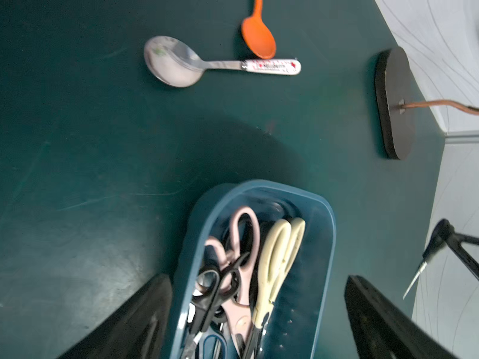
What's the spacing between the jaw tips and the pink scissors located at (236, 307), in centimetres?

13.4 centimetres

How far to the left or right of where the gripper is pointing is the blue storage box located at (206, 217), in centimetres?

3.6 centimetres left

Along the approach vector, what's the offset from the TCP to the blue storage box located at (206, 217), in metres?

0.048 metres

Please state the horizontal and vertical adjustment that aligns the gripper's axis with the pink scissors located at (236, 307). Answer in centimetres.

2.3 centimetres left, 11.7 centimetres down

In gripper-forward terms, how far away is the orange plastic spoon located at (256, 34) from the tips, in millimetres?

189 millimetres

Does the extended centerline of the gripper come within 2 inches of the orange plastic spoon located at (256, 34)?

no

